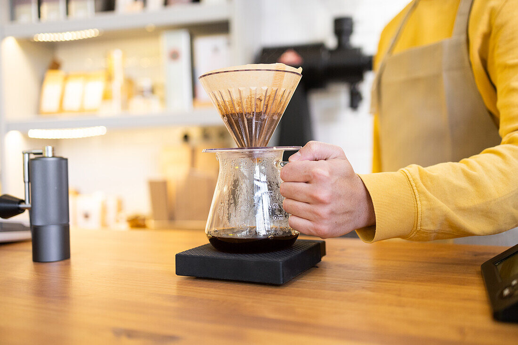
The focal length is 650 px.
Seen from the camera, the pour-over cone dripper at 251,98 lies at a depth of 0.769 meters.
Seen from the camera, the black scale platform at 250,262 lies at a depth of 0.727 meters.
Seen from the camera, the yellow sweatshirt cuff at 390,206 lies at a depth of 0.759 meters.
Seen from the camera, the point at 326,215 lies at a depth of 0.745 meters.
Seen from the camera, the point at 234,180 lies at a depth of 0.780 meters.
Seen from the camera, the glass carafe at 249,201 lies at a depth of 0.767 meters.
